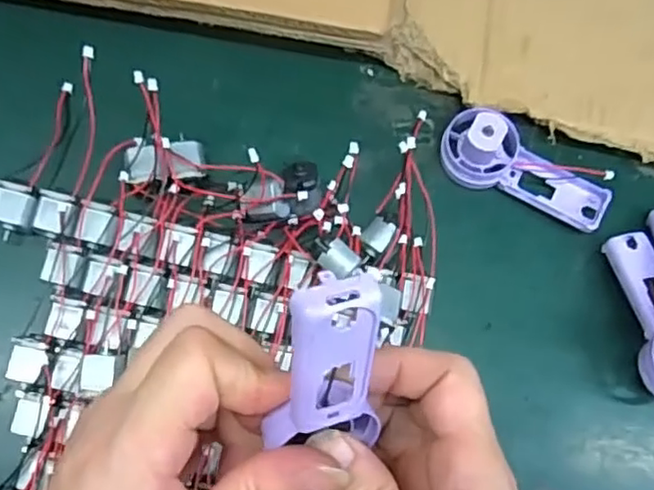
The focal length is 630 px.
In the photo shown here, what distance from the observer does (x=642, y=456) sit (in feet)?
1.04

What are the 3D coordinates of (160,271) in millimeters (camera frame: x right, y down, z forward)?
(-78, 15, 306)

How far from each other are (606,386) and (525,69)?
0.18 m

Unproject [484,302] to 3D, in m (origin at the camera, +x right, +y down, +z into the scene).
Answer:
(0.084, 0.032, 0.333)

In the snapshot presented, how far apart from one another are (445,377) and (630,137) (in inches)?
8.59

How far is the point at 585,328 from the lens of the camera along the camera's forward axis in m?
0.34

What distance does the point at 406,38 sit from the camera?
36.4cm

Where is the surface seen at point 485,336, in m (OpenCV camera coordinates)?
(0.084, 0.050, 0.327)

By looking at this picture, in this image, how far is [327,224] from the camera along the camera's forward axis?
329mm

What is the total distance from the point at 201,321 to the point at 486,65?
235 mm

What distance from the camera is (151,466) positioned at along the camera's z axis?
0.17 metres

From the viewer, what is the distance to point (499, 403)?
317 millimetres

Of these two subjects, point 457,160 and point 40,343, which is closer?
point 40,343

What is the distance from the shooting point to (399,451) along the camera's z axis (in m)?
0.24

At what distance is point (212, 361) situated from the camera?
0.19m

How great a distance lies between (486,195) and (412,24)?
0.10m

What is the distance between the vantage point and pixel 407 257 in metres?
0.32

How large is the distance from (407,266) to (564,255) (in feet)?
0.31

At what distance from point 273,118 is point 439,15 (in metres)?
0.11
